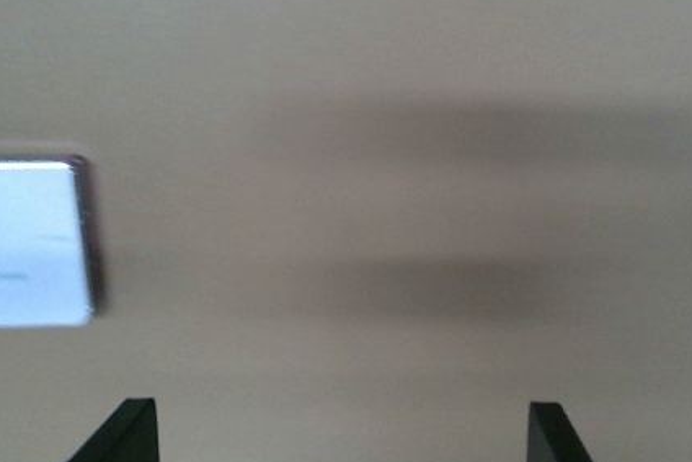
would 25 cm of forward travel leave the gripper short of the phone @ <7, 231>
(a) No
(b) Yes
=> (a) No
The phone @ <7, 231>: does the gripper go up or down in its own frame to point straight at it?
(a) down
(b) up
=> (b) up
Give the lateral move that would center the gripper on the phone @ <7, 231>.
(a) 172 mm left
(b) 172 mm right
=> (a) 172 mm left
